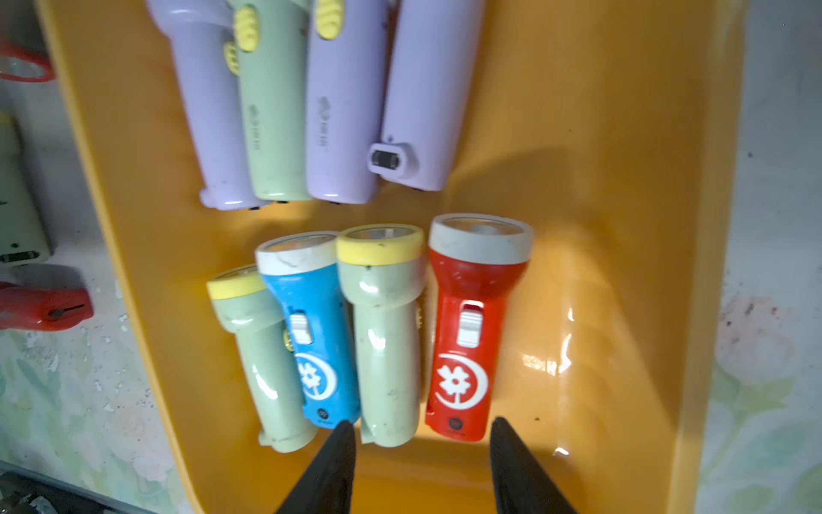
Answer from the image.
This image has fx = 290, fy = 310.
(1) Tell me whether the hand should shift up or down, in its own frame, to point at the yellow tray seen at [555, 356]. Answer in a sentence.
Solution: To aim directly at the yellow tray seen at [555, 356], the end effector must shift, in its own frame, down.
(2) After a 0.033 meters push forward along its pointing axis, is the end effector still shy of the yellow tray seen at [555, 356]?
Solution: Yes
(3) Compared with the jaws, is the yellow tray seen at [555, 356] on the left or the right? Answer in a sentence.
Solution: The yellow tray seen at [555, 356] is positioned to the gripper's right.
